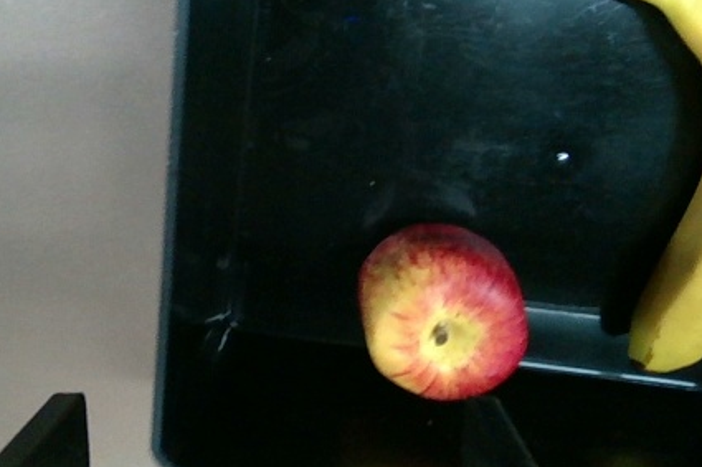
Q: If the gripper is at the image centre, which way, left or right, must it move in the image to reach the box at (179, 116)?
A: Left.
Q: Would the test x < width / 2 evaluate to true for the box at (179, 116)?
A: Yes.
